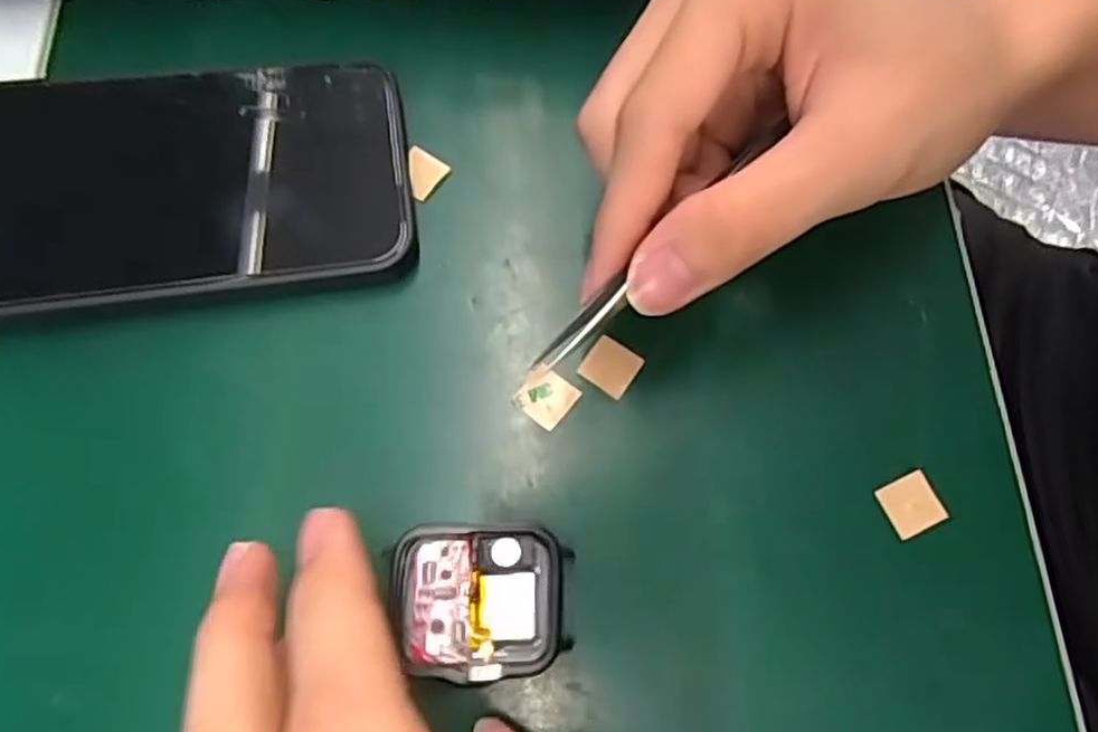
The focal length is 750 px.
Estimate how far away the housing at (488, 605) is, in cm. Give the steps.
Edge pixels: (390, 605), (561, 605)
Actual span: about 4.4 cm
Apparent span = 561 - 390 = 171 px
Depth = focal length * actual span / apparent span = 750 * 4.4 / 171 = 19.3 cm
